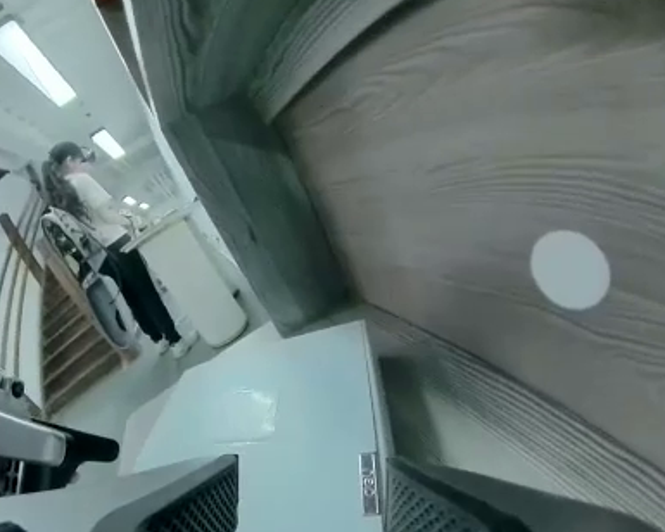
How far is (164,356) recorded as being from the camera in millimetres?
1639

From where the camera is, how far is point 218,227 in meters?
0.33

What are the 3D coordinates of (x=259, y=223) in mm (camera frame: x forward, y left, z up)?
(352, 97, 59)

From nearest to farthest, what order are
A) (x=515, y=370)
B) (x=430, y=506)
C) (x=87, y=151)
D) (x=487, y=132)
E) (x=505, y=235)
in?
(x=430, y=506), (x=487, y=132), (x=505, y=235), (x=515, y=370), (x=87, y=151)

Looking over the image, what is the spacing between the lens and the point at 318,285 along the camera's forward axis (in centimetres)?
40.7

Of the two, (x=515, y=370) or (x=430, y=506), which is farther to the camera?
(x=515, y=370)

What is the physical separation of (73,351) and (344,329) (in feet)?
11.14

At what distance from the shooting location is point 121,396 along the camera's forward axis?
4.492 ft

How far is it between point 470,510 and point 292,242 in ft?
1.17

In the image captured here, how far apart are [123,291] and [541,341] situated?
1905mm

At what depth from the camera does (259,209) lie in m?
0.35

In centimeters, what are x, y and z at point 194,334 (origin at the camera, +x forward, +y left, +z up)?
(165.7, 98.6, -45.4)

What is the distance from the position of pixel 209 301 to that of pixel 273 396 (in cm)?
137.0

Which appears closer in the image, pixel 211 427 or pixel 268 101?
pixel 211 427

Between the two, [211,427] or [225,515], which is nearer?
[225,515]

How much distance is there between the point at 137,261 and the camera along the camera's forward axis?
1.38 meters

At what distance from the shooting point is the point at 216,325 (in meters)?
1.42

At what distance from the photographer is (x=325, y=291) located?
1.357ft

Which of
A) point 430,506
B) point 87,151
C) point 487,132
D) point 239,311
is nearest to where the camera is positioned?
point 430,506

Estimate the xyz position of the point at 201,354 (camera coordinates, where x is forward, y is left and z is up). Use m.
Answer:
(1.461, 0.839, -0.540)

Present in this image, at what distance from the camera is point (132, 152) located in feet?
9.76

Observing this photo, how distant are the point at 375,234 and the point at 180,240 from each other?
1300 millimetres

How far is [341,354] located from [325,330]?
46 millimetres
